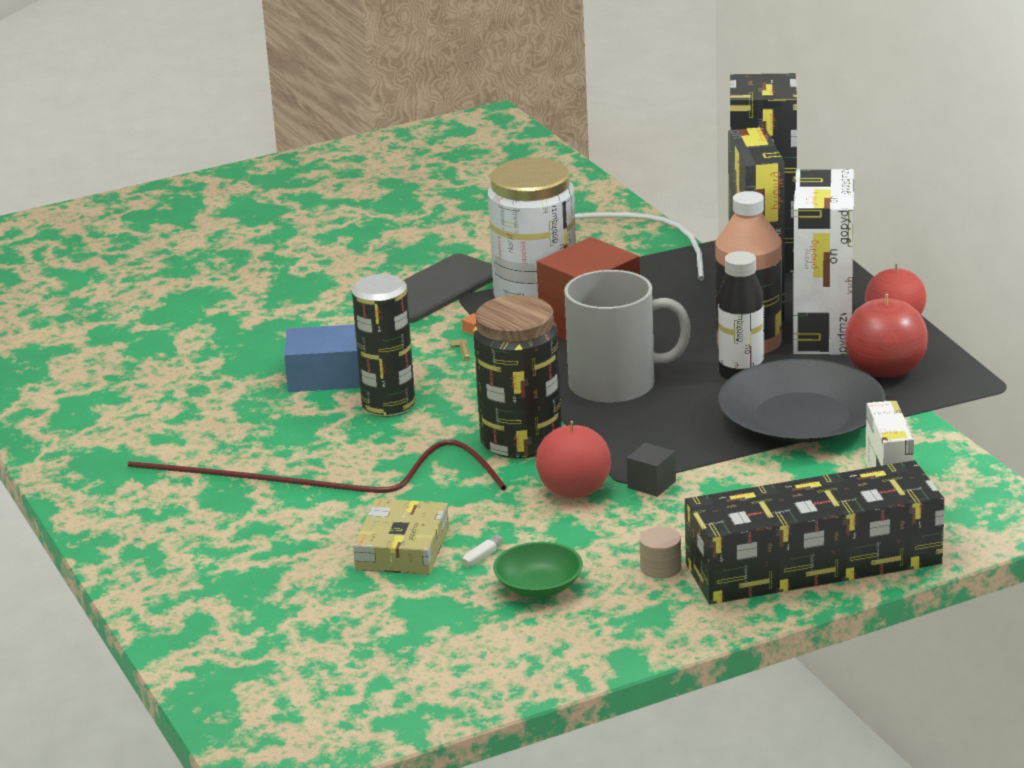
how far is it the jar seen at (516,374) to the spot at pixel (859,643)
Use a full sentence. The estimated distance from the spot at pixel (859,643) to the jar seen at (516,374) is 1.16 m.
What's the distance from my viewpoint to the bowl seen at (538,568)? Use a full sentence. The depth at the bowl seen at (538,568) is 2.28 m.
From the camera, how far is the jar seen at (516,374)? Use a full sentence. The jar seen at (516,374) lies at roughly 2.41 m from the camera.
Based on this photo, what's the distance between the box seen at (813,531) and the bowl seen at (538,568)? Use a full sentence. Measured point to point, the box seen at (813,531) and the bowl seen at (538,568) are 0.25 m apart.
